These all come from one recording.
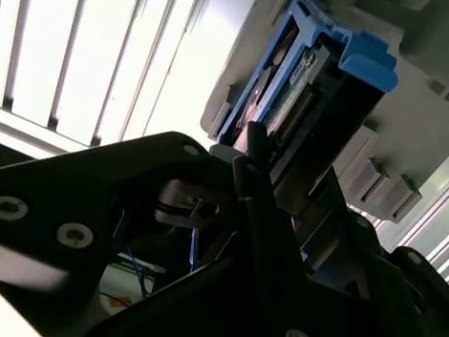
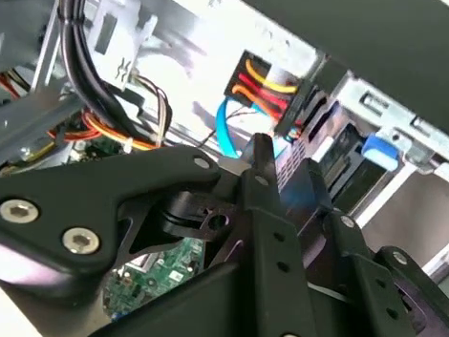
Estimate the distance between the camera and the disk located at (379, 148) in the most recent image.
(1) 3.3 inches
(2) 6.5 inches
2
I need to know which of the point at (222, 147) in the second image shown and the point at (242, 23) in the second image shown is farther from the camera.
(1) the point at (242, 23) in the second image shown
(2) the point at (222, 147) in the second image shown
2
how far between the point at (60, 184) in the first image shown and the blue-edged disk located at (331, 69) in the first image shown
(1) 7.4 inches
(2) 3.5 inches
2
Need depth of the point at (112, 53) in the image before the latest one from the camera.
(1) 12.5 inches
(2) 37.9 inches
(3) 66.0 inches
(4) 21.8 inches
1
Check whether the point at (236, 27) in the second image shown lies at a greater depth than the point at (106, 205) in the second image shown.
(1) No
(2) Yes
2
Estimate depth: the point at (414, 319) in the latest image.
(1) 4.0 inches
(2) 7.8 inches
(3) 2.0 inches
1
